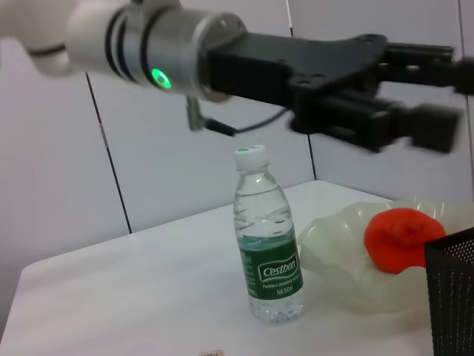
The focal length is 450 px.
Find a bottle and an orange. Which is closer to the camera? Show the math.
Bottle: at (268, 256), depth ≈ 43.8 cm
Orange: at (404, 231), depth ≈ 48.2 cm
Comparison: 43.8 < 48.2
Closer: bottle
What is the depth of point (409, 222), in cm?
48.8
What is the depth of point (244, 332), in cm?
45.8
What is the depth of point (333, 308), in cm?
47.0
